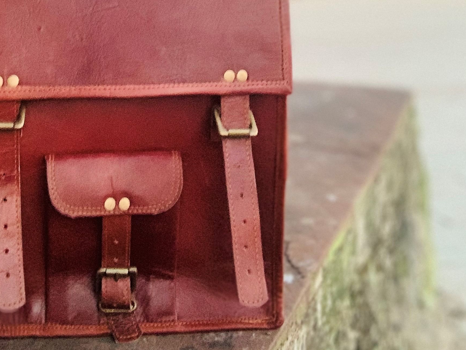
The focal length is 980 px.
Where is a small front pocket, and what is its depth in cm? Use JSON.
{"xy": [107, 233], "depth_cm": 79.3}
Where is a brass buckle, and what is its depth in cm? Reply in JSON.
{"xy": [236, 130], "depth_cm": 79.8}
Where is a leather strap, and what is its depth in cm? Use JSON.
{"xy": [243, 204], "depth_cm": 79.8}
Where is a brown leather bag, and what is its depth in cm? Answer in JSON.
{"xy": [112, 97], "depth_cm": 79.1}
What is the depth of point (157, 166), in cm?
79.7
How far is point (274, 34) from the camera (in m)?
0.817
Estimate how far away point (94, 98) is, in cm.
79.8
